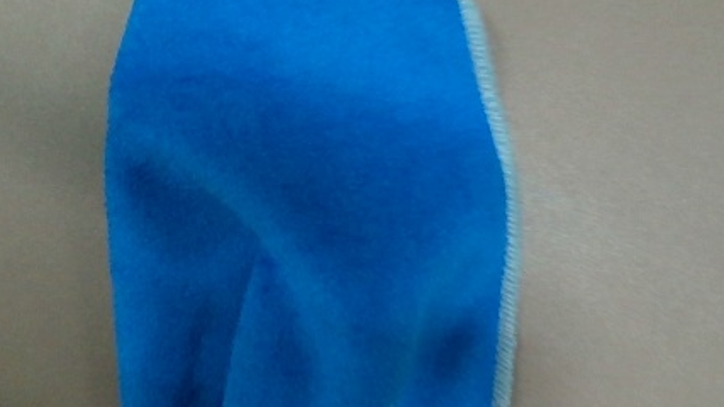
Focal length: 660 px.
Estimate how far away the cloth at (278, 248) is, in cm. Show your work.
True span ≈ 13.8 cm
Edge pixels: (110, 255), (515, 239)
Span in pixels = √((515 - 110)² + (255 - 239)²) = 405 px
Distance from the camera = focal length × true span / span in pixels = 660 × 13.8 / 405 = 22.5 cm
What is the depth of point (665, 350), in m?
0.243
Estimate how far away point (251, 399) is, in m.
0.207
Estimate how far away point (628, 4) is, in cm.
23.4
